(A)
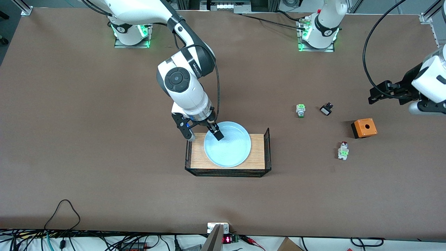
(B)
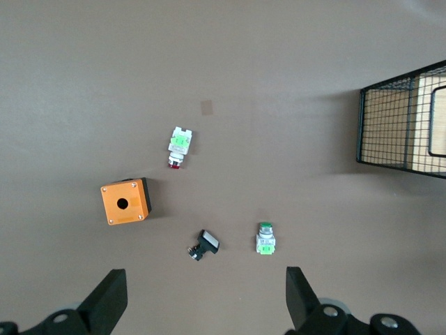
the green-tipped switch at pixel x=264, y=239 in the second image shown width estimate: 4.0 cm.
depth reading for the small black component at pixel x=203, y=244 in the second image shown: 56.8 cm.
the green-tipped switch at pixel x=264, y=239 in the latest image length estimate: 6.8 cm.
